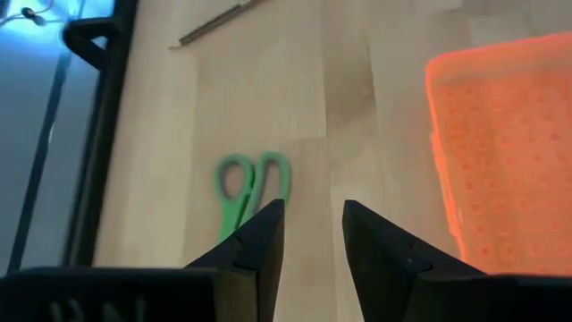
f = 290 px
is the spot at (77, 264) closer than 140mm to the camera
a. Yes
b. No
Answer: b
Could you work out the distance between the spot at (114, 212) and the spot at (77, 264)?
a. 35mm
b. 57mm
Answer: b
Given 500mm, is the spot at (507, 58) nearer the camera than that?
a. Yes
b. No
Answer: a
